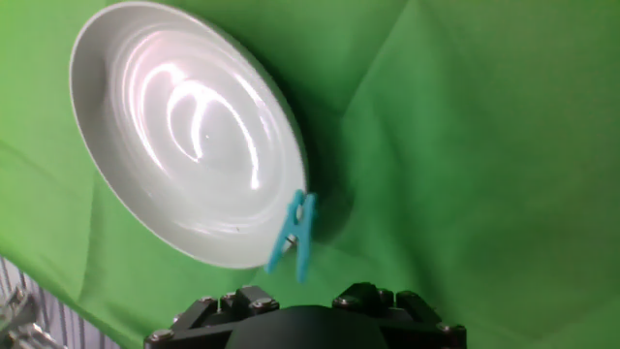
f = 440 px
Tell me how far into the scene the spot at pixel x=442, y=188 sits, measured from the camera. Answer in centimeters. No need to be exact. approx. 24 cm
More than 20 cm between the camera and the spot at pixel x=430, y=206? yes
Checking: how far is the spot at pixel x=349, y=151 from my camera right now in centimeters? No need to be exact. approx. 26 cm
Along the viewing direction, how far away is the spot at pixel x=266, y=198 in centimeters? No need to be exact. approx. 31 cm
How far is the spot at pixel x=280, y=290 from where the picture was taken in centimeters? No need to be exact. approx. 37 cm
Looking at this photo, what's the depth of the spot at pixel x=219, y=227 in centimeters? No need to be exact. approx. 34 cm
How far from the camera would you say the spot at pixel x=268, y=237 is in centimeters? No need to be exact. approx. 30 cm
